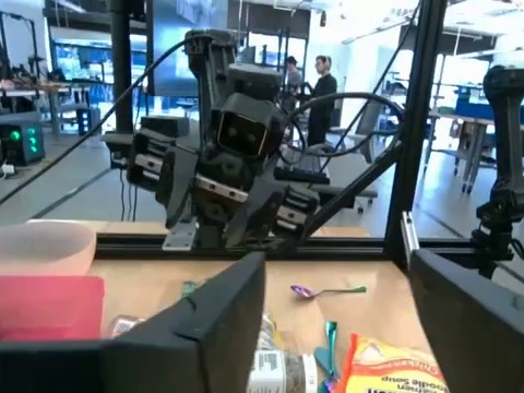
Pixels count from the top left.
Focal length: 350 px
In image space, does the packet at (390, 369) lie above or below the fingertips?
below

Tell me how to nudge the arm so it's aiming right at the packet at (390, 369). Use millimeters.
83 right, 243 down

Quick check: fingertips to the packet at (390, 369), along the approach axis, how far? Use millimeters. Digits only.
195

